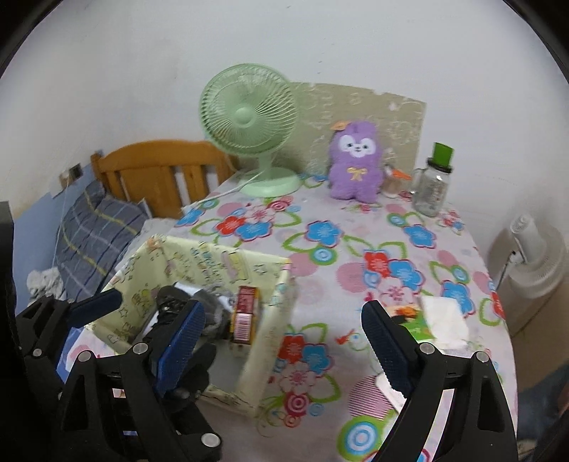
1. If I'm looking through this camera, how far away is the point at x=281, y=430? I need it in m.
About 0.17 m
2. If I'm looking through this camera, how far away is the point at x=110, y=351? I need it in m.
About 0.21 m
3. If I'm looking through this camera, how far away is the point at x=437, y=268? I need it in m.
About 0.33 m
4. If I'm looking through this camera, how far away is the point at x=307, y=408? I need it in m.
About 0.19 m
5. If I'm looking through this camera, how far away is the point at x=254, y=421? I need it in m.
About 0.17 m
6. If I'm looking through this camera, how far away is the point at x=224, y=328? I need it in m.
About 0.23 m
